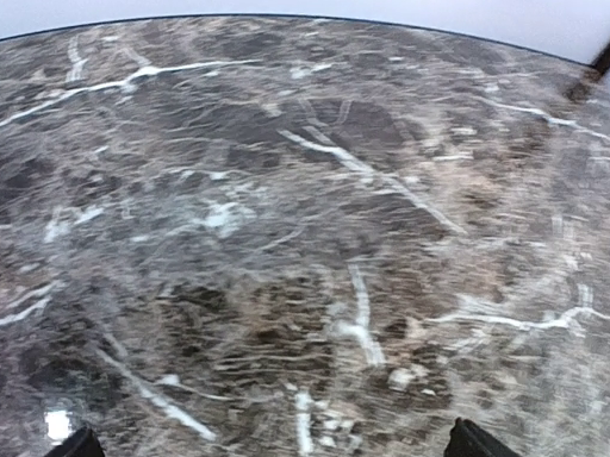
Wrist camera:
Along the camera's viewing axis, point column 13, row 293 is 0.211m out.
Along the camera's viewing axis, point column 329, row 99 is 0.352m out.
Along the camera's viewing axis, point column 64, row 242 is 0.236m out.
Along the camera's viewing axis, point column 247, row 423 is 0.214m out.
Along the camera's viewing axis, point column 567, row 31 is 0.546m out.
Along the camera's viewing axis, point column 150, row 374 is 0.214m out.
